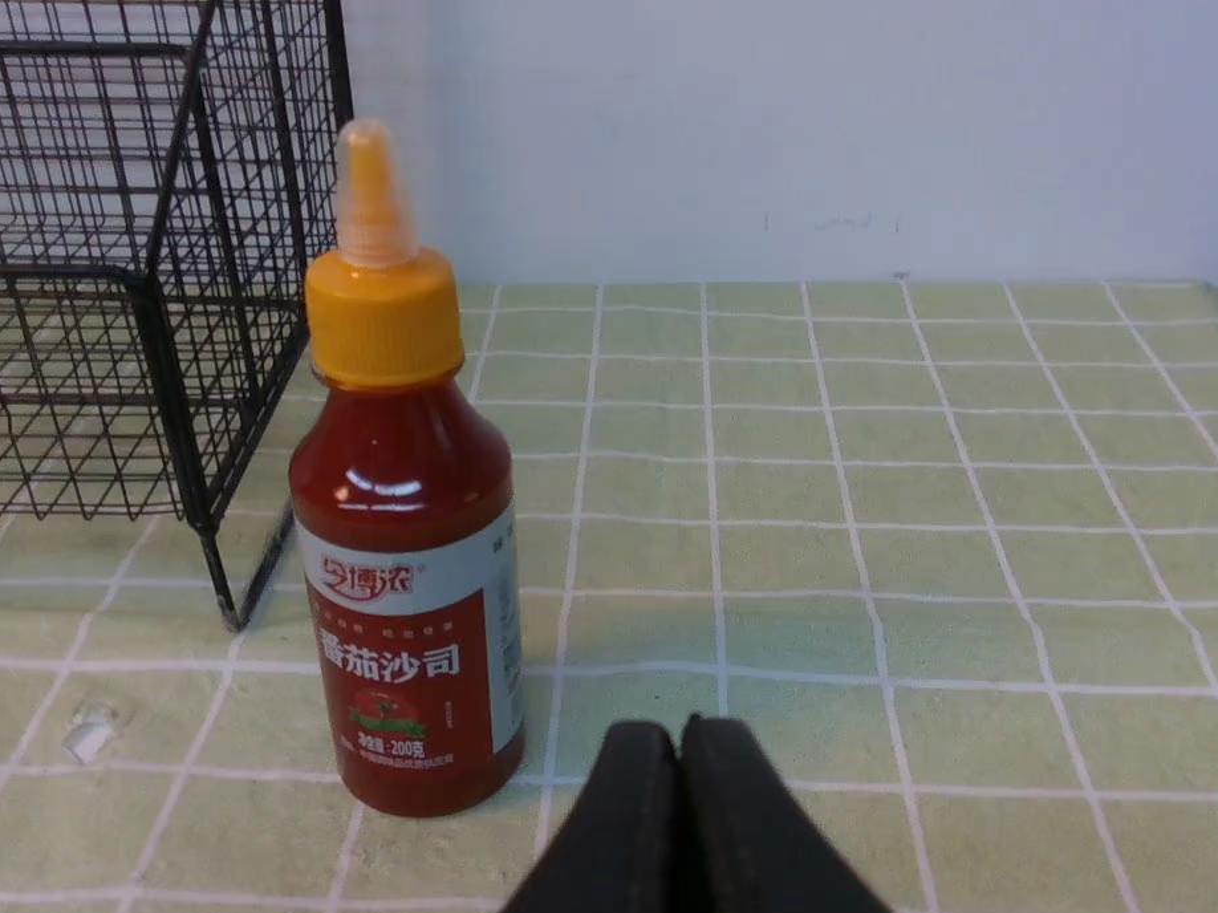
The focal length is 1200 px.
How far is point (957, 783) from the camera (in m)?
0.328
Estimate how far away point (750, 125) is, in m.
0.539
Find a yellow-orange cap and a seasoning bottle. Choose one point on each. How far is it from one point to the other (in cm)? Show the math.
Yellow-orange cap: at (385, 319), depth ≈ 24.7 cm
Seasoning bottle: at (410, 528), depth ≈ 26.5 cm
Difference in the image plane ≈ 4.4 cm
Depth difference = 26.5 − 24.7 = 1.8 cm
Distance = √(difference in the image plane² + depth difference²) = √(4.4² + 1.8²) = 4.8 cm
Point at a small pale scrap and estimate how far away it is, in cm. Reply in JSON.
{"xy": [89, 733], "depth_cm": 34.0}
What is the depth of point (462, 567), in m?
0.276
